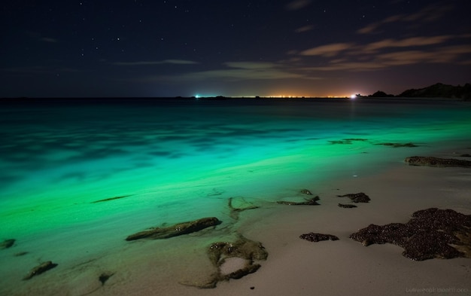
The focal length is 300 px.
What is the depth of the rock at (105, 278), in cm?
378.3
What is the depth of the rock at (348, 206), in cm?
573.4
